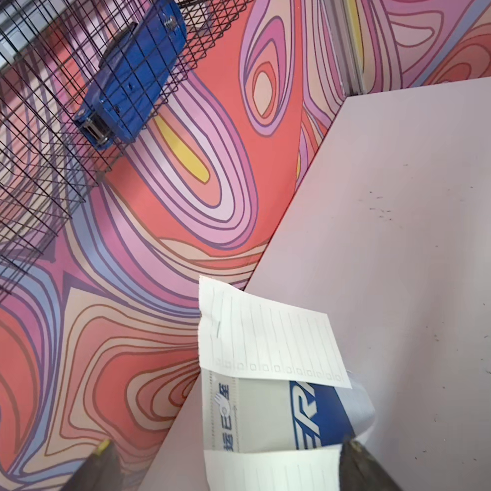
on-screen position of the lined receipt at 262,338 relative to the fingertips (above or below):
above
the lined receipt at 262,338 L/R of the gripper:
right
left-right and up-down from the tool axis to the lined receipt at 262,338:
right: 2.9 centimeters, down: 7.8 centimeters
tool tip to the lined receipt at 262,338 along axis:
15.2 centimeters
